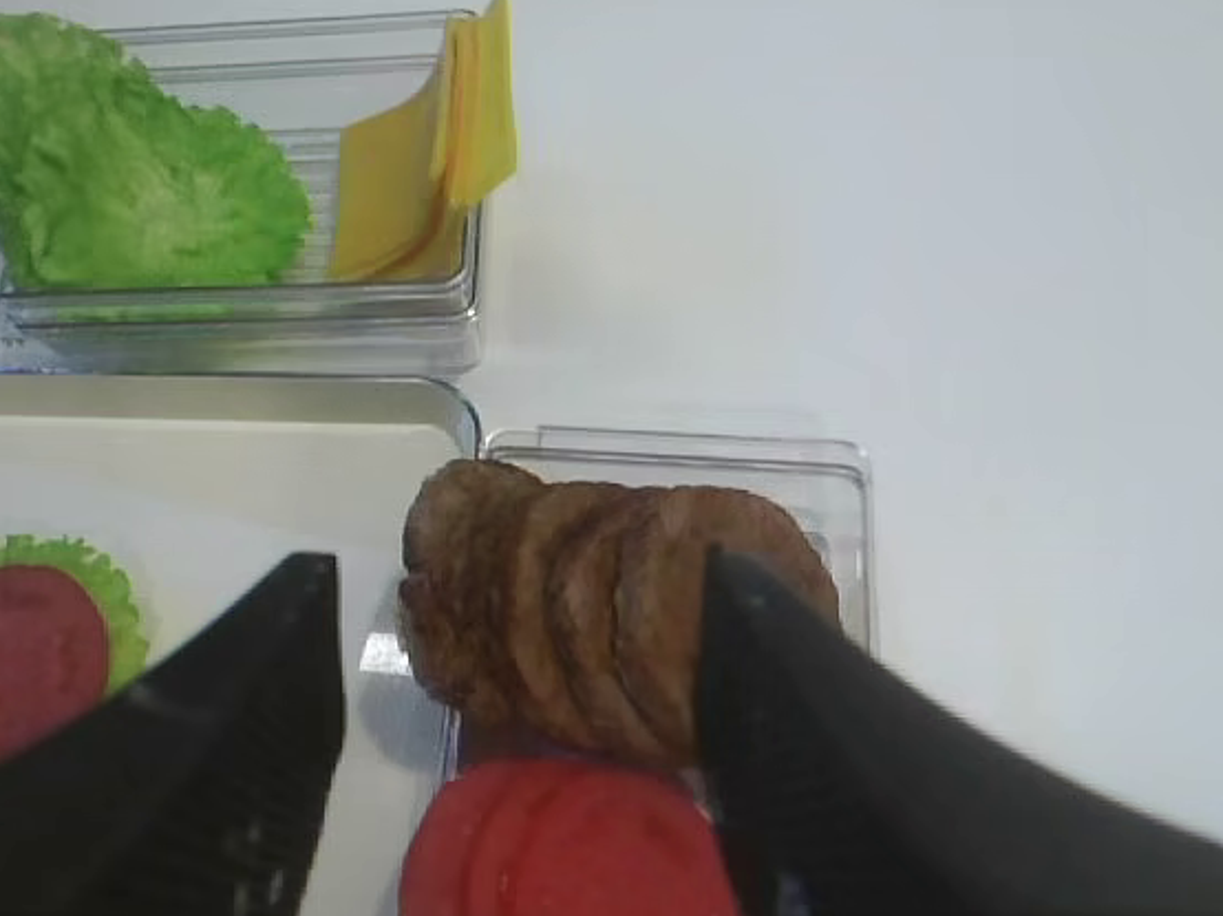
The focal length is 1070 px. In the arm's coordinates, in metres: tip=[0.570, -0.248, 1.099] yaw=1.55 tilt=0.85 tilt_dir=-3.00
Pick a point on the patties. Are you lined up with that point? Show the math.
Patties: pixel (594, 612)
Where the gripper would land, going straight down: (656, 832)
Error right in the picture ≈ -0.014 m
Error up in the picture ≈ 0.064 m
Picture right, in the arm's axes = (cos(yaw), sin(yaw)) = (cos(1.55), sin(1.55)) = (0.021, 1.000)
Picture up, in the arm's axes = (-sin(yaw), cos(yaw)) = (-1.000, 0.021)
Move = error right × picture right + error up × picture up = -0.014 × (0.021, 1.000) + 0.064 × (-1.000, 0.021) = (-0.064, -0.013) m
New position = tip + move = (0.570, -0.248) + (-0.064, -0.013) = (0.506, -0.261) m
Distance to move = √((-0.064)² + (-0.013)²) = 0.065 m
Lined up (within 0.02 m)? 0.065 ≥ 0.02, so no
